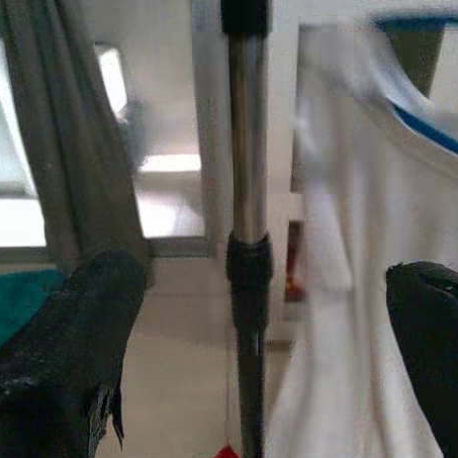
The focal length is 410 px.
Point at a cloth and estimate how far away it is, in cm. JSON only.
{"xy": [66, 116], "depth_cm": 93.1}
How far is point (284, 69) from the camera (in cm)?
66.7
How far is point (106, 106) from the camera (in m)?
0.945
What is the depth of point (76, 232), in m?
1.091
